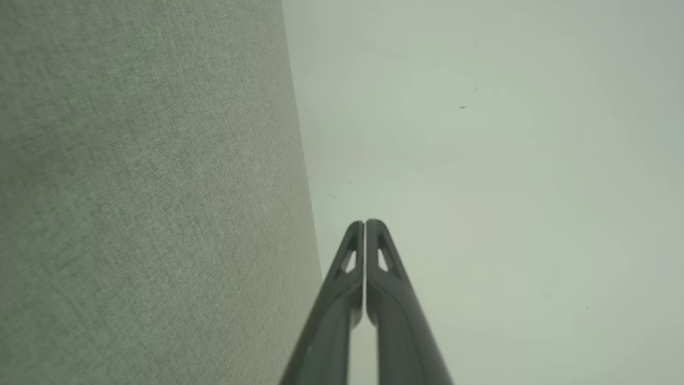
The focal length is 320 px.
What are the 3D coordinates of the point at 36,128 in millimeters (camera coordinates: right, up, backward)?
(-114, 24, -122)

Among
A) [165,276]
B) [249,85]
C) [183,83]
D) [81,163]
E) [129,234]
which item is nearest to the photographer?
[81,163]

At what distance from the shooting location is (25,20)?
0.393 feet

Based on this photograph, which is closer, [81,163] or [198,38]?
[81,163]

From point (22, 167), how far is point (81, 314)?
0.06m

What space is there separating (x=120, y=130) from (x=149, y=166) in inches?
0.90

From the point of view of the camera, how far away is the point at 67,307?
0.13m

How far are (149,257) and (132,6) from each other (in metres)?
0.13

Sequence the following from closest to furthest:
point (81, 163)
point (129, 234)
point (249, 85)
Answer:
point (81, 163), point (129, 234), point (249, 85)

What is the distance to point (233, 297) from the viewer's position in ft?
0.80

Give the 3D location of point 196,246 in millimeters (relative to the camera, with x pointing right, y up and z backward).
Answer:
(-94, -35, -209)

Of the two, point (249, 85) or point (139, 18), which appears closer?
point (139, 18)

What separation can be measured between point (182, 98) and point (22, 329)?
14.1 cm

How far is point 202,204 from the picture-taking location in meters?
0.22

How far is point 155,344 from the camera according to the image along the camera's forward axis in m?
0.17

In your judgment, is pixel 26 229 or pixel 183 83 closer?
pixel 26 229

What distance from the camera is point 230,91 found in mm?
260

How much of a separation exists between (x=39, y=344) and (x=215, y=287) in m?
0.11

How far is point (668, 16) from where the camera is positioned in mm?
398

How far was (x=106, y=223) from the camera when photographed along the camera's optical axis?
5.86 inches

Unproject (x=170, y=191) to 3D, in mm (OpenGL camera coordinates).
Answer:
(-99, 0, -189)

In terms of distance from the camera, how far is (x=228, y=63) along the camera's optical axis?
0.851 feet
